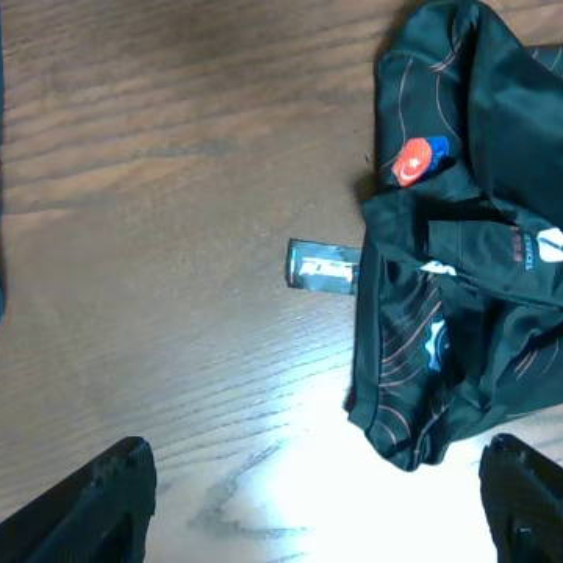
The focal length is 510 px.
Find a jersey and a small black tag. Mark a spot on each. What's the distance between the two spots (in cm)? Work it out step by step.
Jersey: pixel (551, 235), depth ≈ 30.1 cm
Small black tag: pixel (322, 265), depth ≈ 32.5 cm
Difference across the image ≈ 13.7 cm
Depth difference = 32.5 − 30.1 = 2.4 cm
Total distance = √(difference across the image² + depth difference²) = √(13.7² + 2.4²) = 13.9 cm
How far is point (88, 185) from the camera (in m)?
0.309
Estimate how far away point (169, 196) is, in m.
0.314
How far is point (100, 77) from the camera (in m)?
0.305
